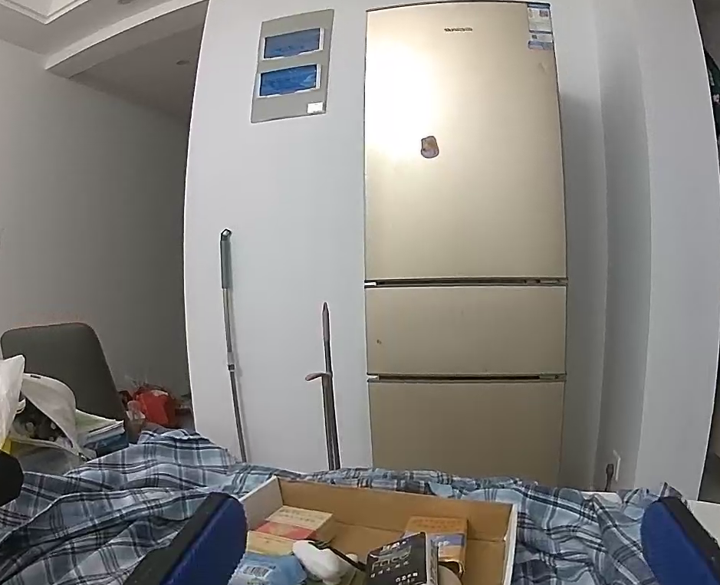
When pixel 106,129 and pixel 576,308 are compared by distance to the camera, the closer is pixel 576,308.
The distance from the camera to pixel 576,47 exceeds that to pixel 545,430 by 0.43 metres.
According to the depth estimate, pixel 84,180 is 2.80 metres from the camera.
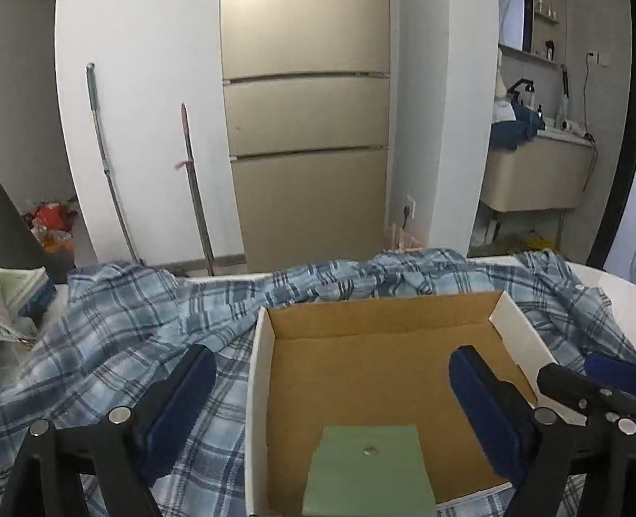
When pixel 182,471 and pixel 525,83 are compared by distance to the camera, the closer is pixel 182,471.
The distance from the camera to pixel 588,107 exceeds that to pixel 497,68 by 0.26 metres.
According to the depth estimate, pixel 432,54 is 1.05 metres from the camera.
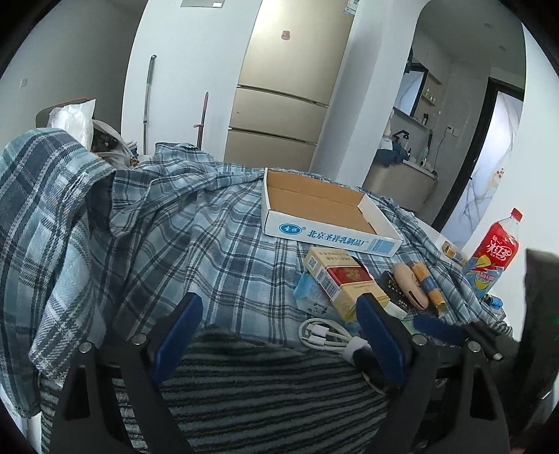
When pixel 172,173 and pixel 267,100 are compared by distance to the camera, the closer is pixel 172,173.
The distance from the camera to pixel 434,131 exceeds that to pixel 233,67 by 0.47 metres.
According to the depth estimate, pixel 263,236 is 0.31 metres from the camera.
